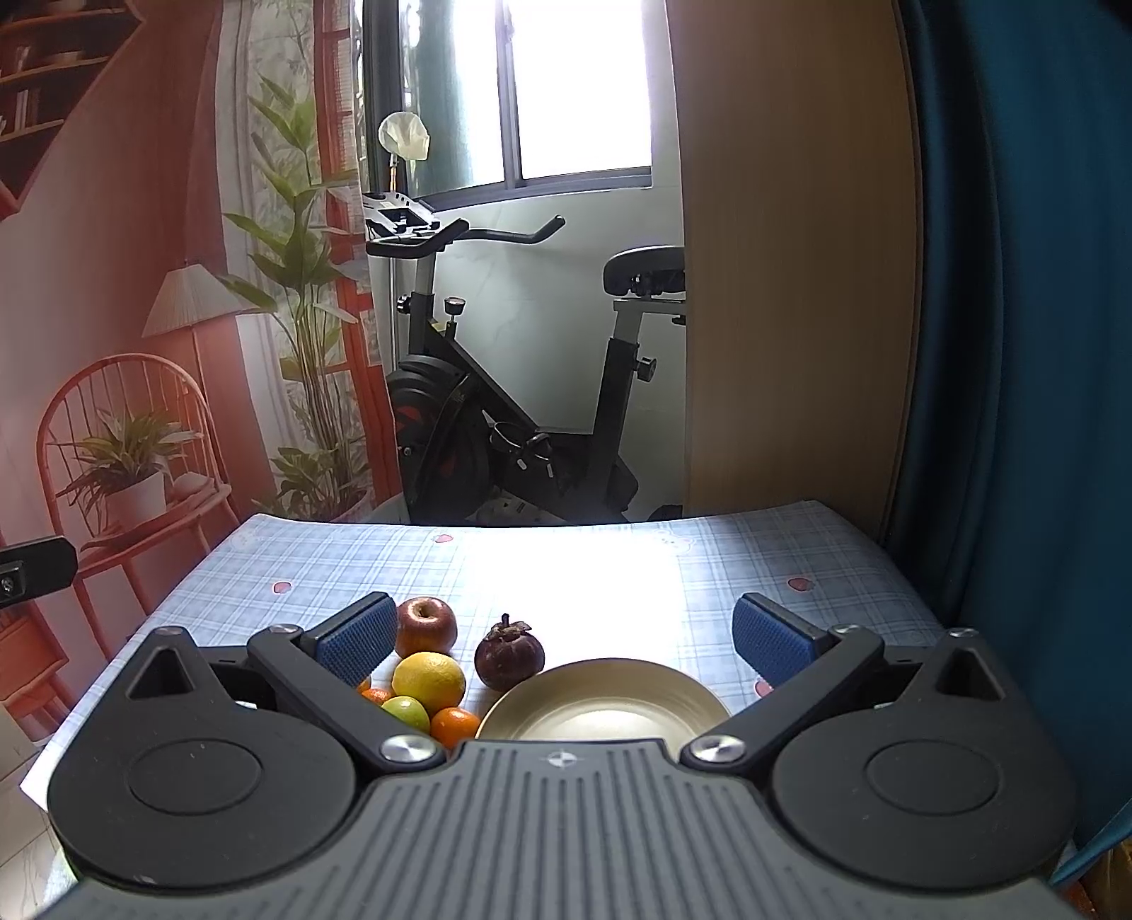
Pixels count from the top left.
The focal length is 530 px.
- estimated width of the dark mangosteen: 57 mm
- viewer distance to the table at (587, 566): 604 mm
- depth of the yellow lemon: 396 mm
